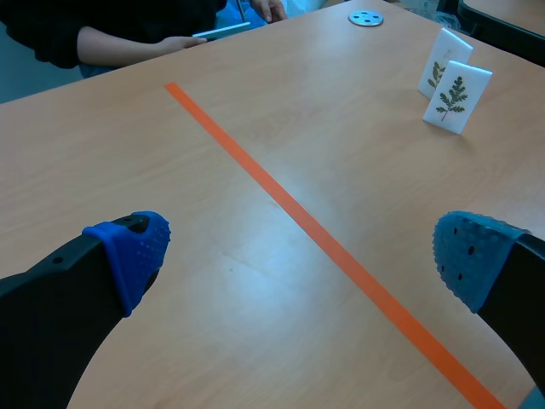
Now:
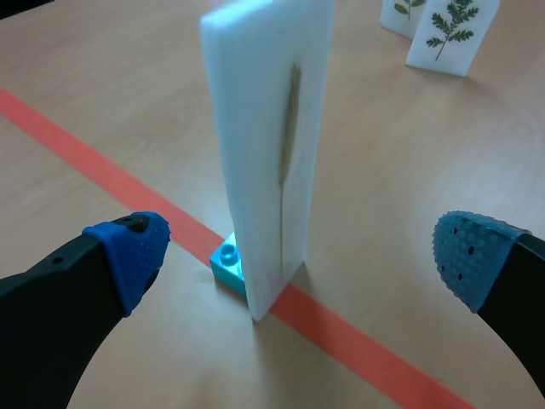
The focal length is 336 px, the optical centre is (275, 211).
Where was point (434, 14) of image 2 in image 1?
[441, 93]
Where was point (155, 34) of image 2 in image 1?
[270, 73]
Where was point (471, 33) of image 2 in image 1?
[463, 109]
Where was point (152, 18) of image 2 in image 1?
[270, 62]
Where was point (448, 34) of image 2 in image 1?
[449, 106]
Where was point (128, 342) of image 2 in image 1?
[234, 219]
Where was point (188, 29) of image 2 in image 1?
[290, 73]
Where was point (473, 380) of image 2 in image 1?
[381, 271]
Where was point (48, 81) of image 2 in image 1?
[208, 92]
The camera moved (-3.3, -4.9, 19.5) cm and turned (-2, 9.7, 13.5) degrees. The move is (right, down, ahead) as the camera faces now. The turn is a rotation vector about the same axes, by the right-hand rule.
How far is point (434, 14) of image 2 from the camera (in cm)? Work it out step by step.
Same point in image 1: (441, 93)
Lens distortion: small
Corrected for the turn = (441, 93) rotated by (2, -9.7, -13.5) degrees = (346, 59)
Disparity in x = 346 - 434 = -88 px
Pixels from centre = 346 - 275 = 71 px
Depth = (focal length × move right - pixels from centre × move ahead) / disparity = (336 × (-3.3) - 71 × 19.5) / (-88) = (-1108.8 - 1384.5) / (-88) = -2493.3 / (-88) = 28.3 cm
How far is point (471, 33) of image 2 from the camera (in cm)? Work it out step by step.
Same point in image 1: (463, 109)
Lens distortion: small
Corrected for the turn = (463, 109) rotated by (2, -9.7, -13.5) degrees = (369, 71)
Disparity in x = 369 - 471 = -102 px
Pixels from centre = 369 - 275 = 94 px
Depth = (focal length × move right - pixels from centre × move ahead) / disparity = (336 × (-3.3) - 94 × 19.5) / (-102) = (-1108.8 - 1833) / (-102) = -2941.8 / (-102) = 28.8 cm
